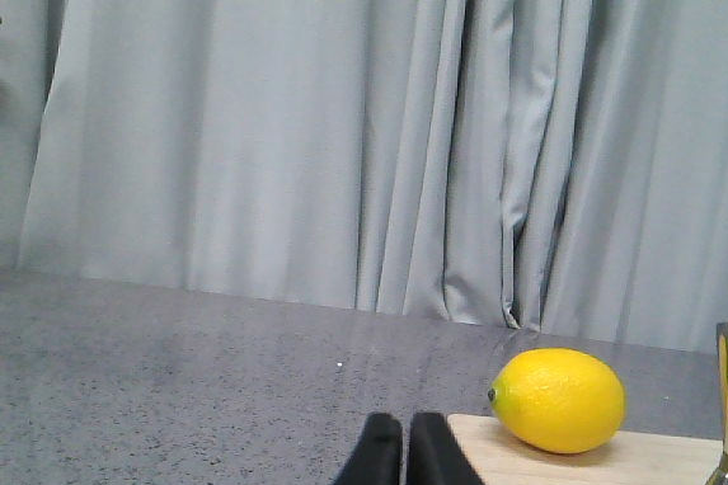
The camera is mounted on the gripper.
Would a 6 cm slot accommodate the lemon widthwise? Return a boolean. false
